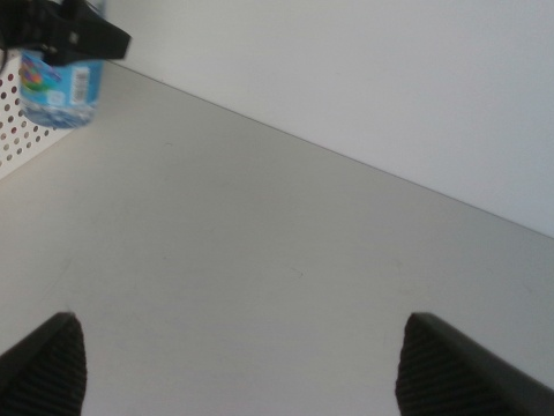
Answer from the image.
Query: How big is the sideways gap from the hand to the bottle, and which way?
Result: 130 millimetres to the left
Query: What's the range from the camera to the bottle?
Result: about 408 millimetres
Query: What is the up/down distance the TCP must travel in the tool frame to align with the bottle?
Result: 16 millimetres up
